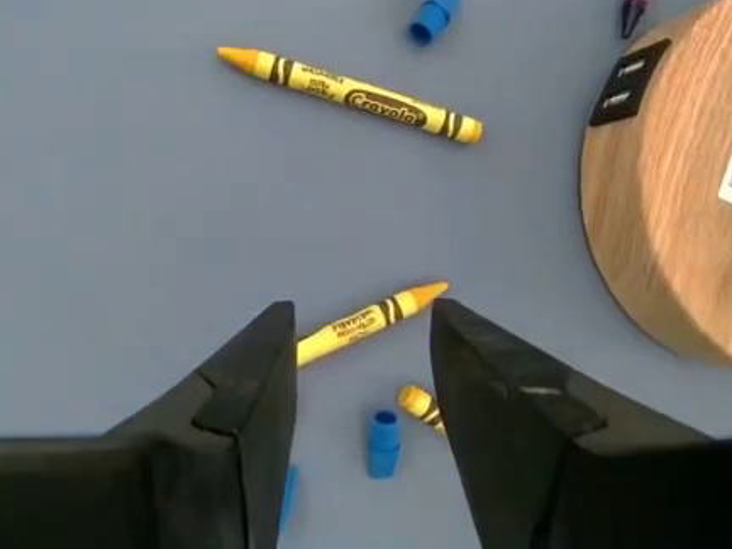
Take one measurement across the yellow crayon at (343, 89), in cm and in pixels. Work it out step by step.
Actual size: about 9.3 cm
Endpoints: (217, 50), (480, 133)
Size in pixels = sqrt((480 - 217)^2 + (133 - 50)^2) = 276 px
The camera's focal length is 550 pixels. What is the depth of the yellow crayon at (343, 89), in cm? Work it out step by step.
Distance = focal length * actual size / size in pixels = 550 * 9.3 / 276 = 18.5 cm
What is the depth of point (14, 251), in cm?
17.6
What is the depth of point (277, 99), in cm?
18.8
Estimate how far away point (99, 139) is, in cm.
18.0
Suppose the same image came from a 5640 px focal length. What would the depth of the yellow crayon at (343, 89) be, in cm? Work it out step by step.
Distance = focal length * actual size / size in pixels = 5640 * 9.3 / 276 = 190.0 cm
